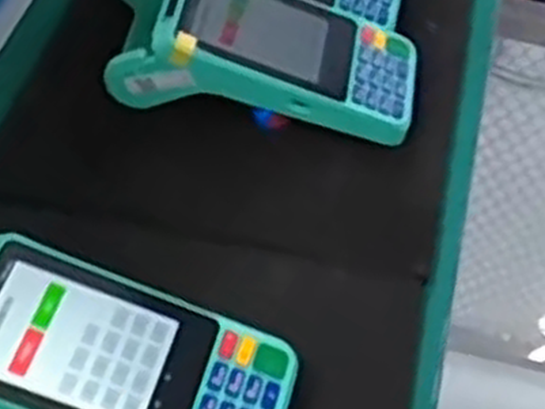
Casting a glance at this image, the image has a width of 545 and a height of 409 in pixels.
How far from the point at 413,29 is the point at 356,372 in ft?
0.80

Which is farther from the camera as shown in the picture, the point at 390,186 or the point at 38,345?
the point at 390,186

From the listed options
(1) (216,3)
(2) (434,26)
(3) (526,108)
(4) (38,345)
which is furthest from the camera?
(3) (526,108)

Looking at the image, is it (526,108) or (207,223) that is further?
(526,108)

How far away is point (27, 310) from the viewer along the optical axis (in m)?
0.41

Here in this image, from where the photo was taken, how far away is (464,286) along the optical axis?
116.7 cm

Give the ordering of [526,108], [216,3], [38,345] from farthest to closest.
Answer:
[526,108] → [216,3] → [38,345]

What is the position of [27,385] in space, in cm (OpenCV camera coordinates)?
(-9.9, 7.4, 39.9)

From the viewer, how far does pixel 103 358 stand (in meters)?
0.41

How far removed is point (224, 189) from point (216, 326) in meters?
0.11

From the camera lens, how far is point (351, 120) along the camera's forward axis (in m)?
0.54

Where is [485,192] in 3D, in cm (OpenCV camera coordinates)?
(23.7, -1.4, 104.1)

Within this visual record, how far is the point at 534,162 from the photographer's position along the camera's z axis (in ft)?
3.22

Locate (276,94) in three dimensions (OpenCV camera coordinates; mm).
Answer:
(3, -61, 530)

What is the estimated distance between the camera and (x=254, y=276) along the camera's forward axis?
50.4 cm

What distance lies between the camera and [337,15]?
57.4 cm

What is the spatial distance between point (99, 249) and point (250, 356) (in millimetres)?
119

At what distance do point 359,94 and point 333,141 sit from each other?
31 mm

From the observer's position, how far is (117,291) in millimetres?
430

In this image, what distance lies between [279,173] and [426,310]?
0.367ft

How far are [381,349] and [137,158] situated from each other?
0.17 metres

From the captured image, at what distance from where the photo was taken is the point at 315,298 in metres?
0.50
